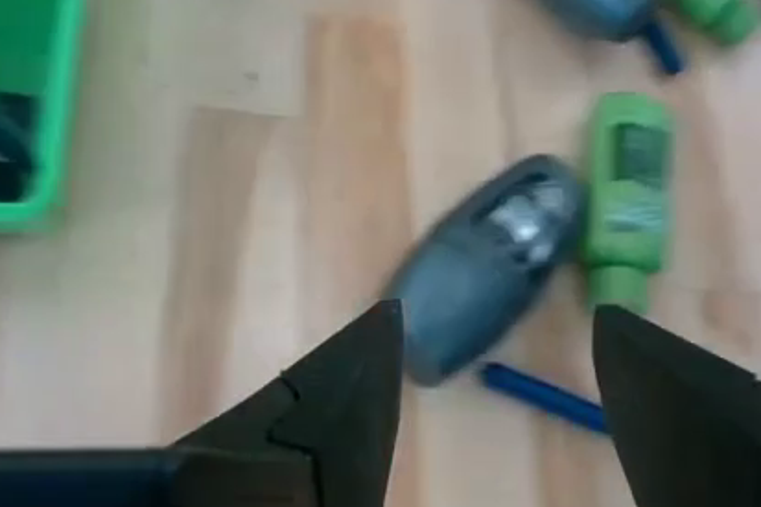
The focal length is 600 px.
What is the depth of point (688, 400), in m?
0.073
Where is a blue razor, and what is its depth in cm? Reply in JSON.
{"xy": [550, 399], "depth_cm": 22.7}
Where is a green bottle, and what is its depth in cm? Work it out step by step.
Position in the image: (634, 200)
Opposite edges: (585, 202), (672, 204)
Size in the image = √((672 − 585)² + (204 − 202)²) = 87 px
Physical size ≈ 3.8 cm
Depth = focal length × physical size ÷ size in the image = 600 × 3.8 ÷ 87 = 26.2 cm
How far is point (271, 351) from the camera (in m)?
0.201
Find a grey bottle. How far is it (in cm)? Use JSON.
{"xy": [487, 262], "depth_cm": 19.8}
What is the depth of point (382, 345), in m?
0.087
